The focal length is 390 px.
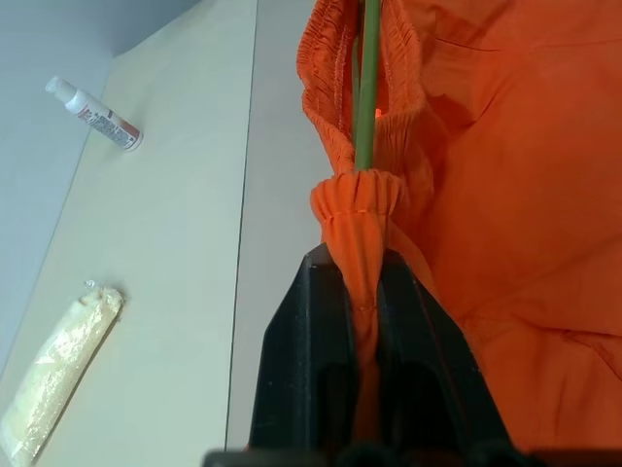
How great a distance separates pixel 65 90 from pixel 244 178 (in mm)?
306

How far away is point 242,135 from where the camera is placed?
1.497 ft

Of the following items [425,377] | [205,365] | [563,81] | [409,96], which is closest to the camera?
[425,377]

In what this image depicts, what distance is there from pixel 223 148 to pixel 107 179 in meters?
0.243

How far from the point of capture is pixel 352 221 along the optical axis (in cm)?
7.3

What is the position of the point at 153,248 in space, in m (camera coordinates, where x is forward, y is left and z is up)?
(0.446, 0.183, -0.018)

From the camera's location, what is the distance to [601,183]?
8.56 inches

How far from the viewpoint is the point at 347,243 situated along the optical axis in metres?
0.072

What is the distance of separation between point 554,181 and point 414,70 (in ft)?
0.521

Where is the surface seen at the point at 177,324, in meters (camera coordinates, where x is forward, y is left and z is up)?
(0.371, 0.129, -0.089)

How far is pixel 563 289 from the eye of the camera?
0.657 feet

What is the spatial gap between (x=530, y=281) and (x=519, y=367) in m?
0.048

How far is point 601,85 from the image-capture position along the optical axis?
24.0 cm

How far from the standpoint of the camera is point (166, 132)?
557mm

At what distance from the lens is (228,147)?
1.509 ft

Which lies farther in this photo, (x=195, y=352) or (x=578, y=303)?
(x=195, y=352)

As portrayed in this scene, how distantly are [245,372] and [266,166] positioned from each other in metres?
0.209

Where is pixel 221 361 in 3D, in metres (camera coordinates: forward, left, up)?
(0.325, 0.076, -0.109)

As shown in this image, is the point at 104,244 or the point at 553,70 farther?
the point at 104,244

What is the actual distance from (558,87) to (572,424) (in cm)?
20.8

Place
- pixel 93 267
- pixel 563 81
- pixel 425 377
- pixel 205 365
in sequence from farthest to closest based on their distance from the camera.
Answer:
pixel 93 267, pixel 205 365, pixel 563 81, pixel 425 377

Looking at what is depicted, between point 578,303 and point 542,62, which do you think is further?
point 542,62

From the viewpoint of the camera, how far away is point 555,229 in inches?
8.52
